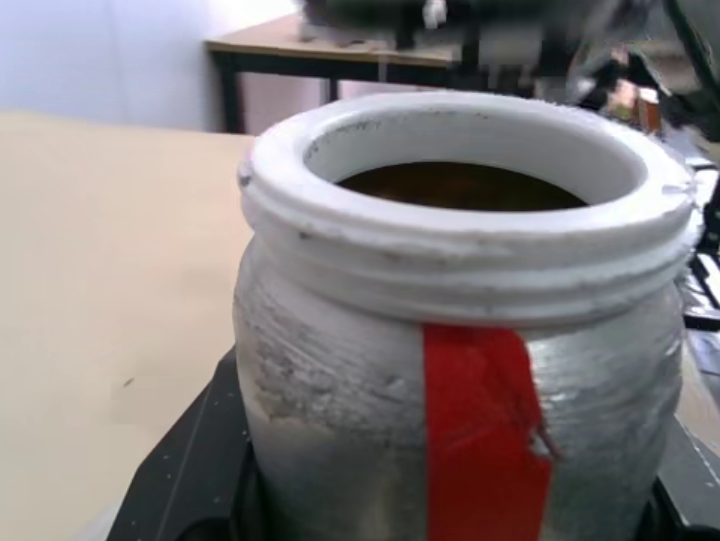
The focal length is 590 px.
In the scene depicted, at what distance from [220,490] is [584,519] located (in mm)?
36

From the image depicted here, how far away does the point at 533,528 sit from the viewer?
0.177ft

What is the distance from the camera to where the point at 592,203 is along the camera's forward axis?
66 mm

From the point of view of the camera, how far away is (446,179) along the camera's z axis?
0.241 ft

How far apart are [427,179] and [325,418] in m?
0.034

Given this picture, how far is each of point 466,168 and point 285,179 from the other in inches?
1.03

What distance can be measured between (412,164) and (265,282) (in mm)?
26

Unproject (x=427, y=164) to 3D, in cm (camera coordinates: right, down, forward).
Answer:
(0.8, -1.3, 7.3)

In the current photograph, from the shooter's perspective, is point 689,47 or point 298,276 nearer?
point 298,276

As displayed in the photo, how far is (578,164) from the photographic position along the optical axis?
2.62 inches

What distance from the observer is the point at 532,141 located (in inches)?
2.71

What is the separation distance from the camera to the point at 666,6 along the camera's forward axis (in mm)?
265

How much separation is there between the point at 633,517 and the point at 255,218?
0.159ft

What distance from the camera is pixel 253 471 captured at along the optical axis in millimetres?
63

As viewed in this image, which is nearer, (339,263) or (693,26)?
(339,263)

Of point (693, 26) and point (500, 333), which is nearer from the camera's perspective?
point (500, 333)

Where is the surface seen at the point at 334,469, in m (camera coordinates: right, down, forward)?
(-0.002, 0.019, 0.055)

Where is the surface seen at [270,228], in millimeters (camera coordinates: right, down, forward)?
(-8, -4, 55)

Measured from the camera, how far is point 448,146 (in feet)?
0.236

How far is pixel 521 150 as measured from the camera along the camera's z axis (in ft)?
0.230
